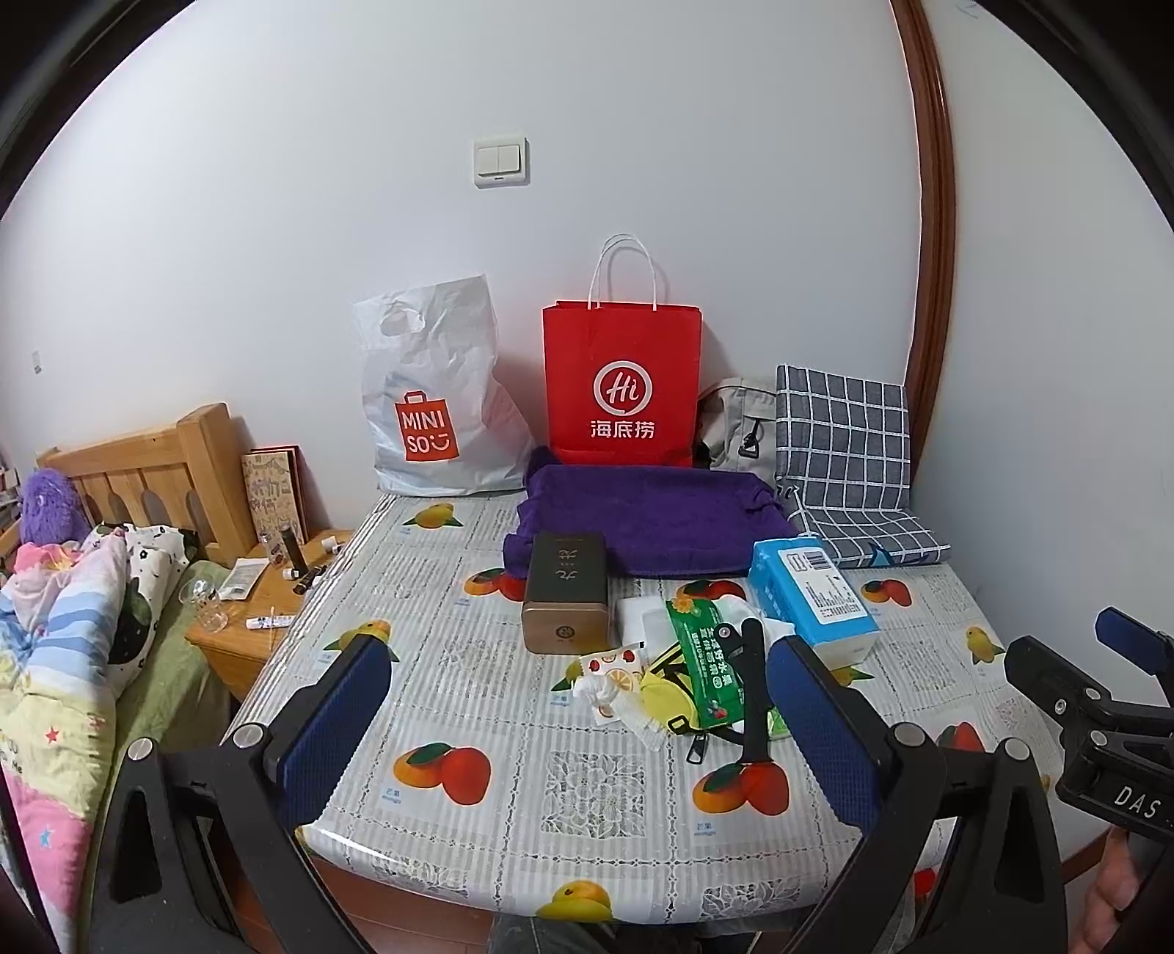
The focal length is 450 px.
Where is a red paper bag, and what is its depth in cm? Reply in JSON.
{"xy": [621, 365], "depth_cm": 62.6}
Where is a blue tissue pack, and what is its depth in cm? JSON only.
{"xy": [797, 584], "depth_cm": 42.6}
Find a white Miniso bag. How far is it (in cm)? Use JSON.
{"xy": [450, 432], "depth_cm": 59.5}
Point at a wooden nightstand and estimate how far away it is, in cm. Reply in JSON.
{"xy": [238, 650], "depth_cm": 60.1}
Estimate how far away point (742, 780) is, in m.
0.31
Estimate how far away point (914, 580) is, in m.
0.50
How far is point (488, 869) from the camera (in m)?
0.25
